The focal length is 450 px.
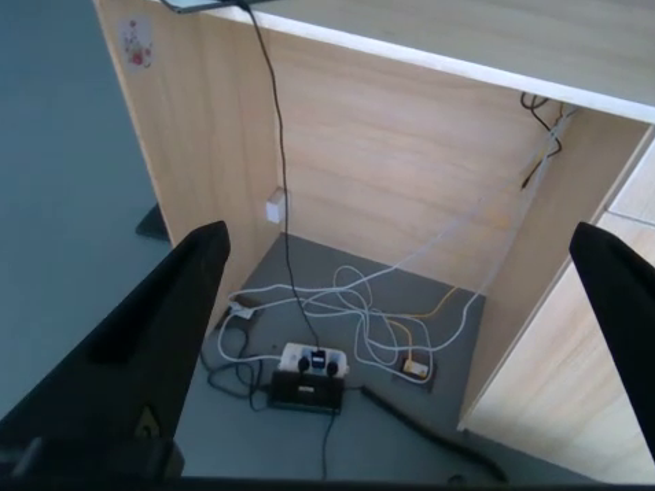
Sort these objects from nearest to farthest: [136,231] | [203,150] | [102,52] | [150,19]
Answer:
[150,19]
[203,150]
[136,231]
[102,52]

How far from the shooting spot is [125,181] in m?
1.770

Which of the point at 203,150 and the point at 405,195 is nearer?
the point at 203,150

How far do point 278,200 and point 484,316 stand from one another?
70.4 cm

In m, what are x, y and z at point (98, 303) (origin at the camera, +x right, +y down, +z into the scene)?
(-0.677, 0.175, 1.429)

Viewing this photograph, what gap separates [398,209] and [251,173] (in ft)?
1.379

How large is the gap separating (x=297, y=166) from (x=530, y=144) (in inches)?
25.39

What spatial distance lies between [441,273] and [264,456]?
73.3 centimetres

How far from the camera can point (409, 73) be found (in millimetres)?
1025

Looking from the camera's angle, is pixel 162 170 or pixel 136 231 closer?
pixel 162 170

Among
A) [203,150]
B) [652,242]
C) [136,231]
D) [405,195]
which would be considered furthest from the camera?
[136,231]

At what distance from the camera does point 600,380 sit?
31.85 inches

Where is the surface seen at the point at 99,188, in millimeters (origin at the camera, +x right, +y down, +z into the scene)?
(-822, -207, 1753)

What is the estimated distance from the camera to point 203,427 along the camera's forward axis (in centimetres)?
117.7

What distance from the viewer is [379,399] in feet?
3.989

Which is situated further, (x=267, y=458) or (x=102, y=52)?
(x=102, y=52)

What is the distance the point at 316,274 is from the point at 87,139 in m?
1.151

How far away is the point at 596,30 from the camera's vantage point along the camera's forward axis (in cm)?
61.0

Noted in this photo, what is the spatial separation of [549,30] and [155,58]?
627 millimetres

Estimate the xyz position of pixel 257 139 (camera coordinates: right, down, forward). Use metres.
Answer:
(-0.177, -0.276, 1.214)

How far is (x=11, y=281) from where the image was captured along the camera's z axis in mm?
1483

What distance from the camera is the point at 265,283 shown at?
1461mm

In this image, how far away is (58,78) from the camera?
2.209m
